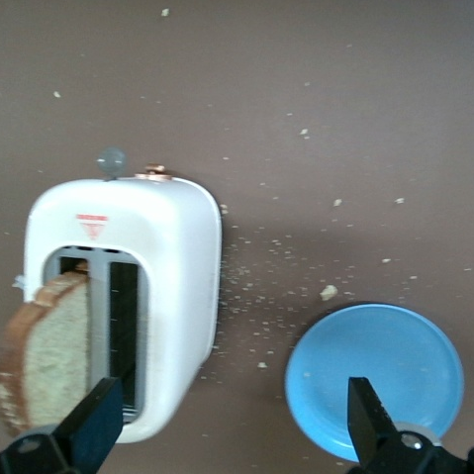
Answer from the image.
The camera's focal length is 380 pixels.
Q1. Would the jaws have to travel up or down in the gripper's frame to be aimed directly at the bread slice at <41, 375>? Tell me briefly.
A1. Shift down.

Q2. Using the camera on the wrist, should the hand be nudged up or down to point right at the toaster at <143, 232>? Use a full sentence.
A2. For pointing at the toaster at <143, 232>, the required shift in the wrist image is up.

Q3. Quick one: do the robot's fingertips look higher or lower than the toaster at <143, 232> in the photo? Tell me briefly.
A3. The robot's fingertips are lower in the photo.

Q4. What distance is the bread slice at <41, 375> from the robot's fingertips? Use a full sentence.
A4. The bread slice at <41, 375> lies roughly 16.6 cm from the fingertips.

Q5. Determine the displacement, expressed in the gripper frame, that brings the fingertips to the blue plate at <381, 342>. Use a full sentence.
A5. Move the gripper 15.0 cm to the right, 8.1 cm down and 27.4 cm forward.

